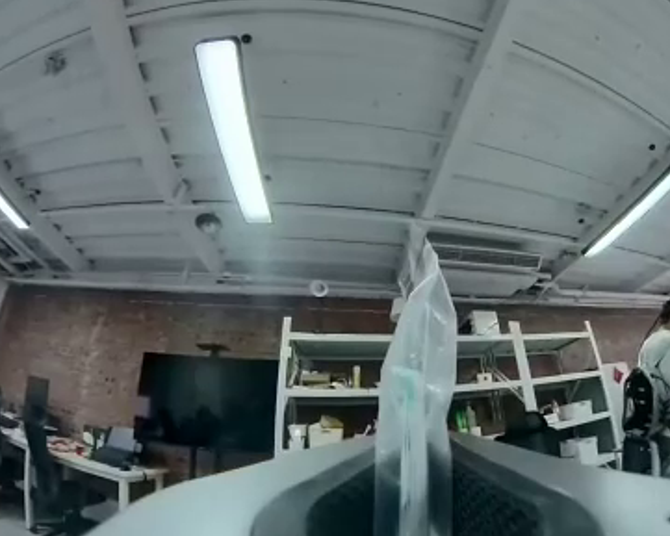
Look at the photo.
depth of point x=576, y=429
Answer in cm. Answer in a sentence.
From the lens, point x=576, y=429 is about 188.2 cm away.
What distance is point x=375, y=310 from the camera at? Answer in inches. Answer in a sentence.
Along the camera's viewing axis, point x=375, y=310 is 117.9 in out.
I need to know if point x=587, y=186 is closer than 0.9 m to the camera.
no
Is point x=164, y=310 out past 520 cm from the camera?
no
